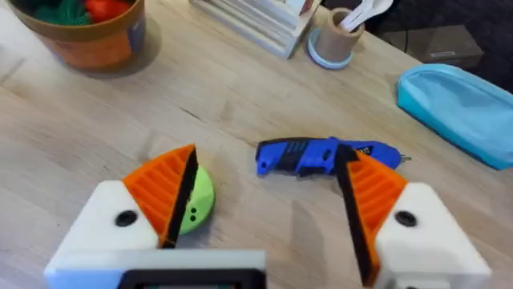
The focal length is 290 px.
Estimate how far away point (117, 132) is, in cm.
36.5
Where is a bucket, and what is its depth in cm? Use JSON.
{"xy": [97, 47], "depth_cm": 33.2}
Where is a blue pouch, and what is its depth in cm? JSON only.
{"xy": [451, 99], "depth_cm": 44.3}
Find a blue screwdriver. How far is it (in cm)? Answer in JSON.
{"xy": [300, 156], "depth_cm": 37.0}
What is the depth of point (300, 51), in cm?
48.2
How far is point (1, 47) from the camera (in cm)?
37.1
